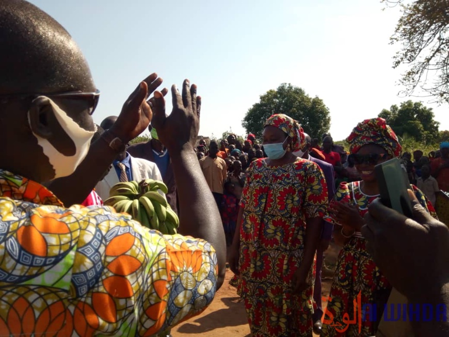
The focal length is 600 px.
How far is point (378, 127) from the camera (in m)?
3.253
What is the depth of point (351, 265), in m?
3.139
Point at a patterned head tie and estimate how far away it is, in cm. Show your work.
Pixel: (374, 137)
Edge pixels: (351, 132), (398, 141)
Span in pixels = √((398 − 351)² + (141 − 132)²) = 48 px
Real span ≈ 26.0 cm
Distance = focal length × real span / span in pixels = 600 × 26.0 / 48 = 325.0 cm
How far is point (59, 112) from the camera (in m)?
1.885
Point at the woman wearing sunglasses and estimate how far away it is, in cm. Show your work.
Pixel: (351, 237)
Edge pixels: (348, 335), (374, 118)
Span in pixels = √((374 − 348)² + (335 − 118)²) = 219 px
Real span ≈ 114.5 cm
Distance = focal length × real span / span in pixels = 600 × 114.5 / 219 = 313.7 cm
